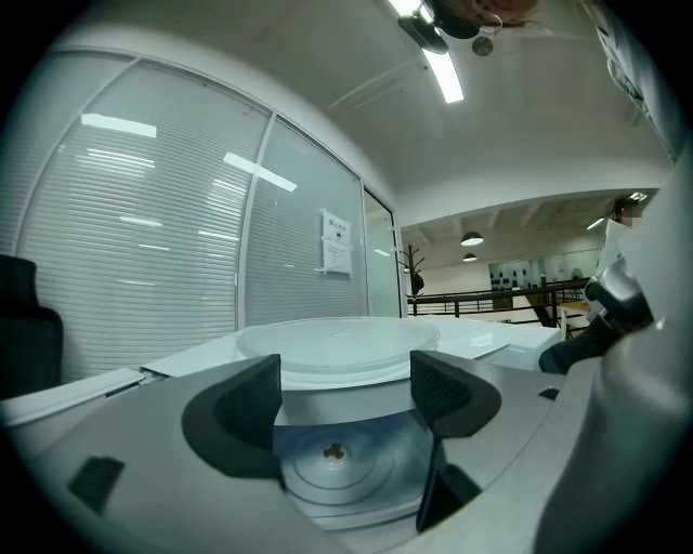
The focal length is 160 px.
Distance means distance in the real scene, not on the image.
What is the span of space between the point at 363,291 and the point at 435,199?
180.3 centimetres

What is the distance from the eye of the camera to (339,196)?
1344 millimetres

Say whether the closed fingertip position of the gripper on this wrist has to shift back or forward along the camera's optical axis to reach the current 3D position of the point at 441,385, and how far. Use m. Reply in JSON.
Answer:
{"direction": "back", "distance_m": 0.052}

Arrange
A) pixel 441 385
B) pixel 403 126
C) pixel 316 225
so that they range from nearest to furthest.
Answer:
1. pixel 441 385
2. pixel 316 225
3. pixel 403 126

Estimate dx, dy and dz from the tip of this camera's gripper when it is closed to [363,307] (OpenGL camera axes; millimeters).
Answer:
(123, -241, -1293)

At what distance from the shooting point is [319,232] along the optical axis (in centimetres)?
111.5

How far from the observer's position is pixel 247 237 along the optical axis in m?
0.707

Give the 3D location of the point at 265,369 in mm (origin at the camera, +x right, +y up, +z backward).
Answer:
(-39, -45, -66)

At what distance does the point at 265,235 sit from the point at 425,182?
246.8 cm

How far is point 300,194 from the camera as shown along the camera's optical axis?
3.311 ft

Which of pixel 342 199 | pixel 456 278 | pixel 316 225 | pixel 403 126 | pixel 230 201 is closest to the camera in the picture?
pixel 230 201

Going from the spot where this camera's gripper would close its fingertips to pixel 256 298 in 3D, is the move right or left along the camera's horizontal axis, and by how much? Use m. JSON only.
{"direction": "left", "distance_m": 0.450}

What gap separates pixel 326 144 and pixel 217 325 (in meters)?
1.618

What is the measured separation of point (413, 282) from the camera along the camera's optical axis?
2.080 meters

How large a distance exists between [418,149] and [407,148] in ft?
0.680

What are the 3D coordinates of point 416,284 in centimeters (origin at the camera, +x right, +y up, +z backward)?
(90.5, -13.1, -207.9)

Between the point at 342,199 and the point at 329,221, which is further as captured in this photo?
the point at 342,199

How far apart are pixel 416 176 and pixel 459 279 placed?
2.937 m

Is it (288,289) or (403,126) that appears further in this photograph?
(403,126)

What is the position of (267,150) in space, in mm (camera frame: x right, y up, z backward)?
(-504, 777, -822)

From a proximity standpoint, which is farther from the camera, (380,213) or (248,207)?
(380,213)

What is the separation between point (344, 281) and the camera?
125.9 cm

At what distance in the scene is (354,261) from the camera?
1392 millimetres

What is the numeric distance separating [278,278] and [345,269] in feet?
1.871

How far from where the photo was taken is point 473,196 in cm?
175.1

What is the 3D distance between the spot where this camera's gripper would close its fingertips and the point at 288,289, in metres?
0.831

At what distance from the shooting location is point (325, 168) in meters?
1.247
